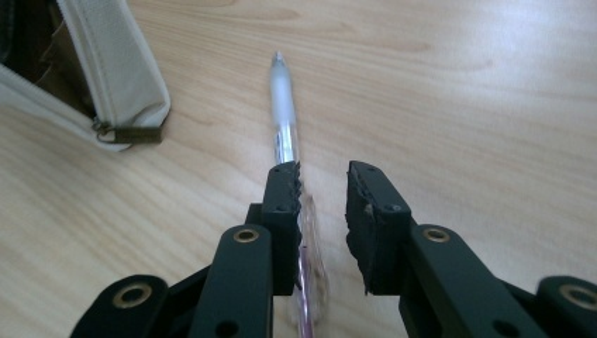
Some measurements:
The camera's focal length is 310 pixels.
Along the viewing direction, how far away is point (x=73, y=93)?
0.138 m
Give the pixel coordinates of a pen.
(x=285, y=120)
Point to the pouch, then give the depth in meters.
(x=106, y=78), 0.129 m
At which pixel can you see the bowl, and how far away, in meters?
I don't see the bowl anywhere in the frame.
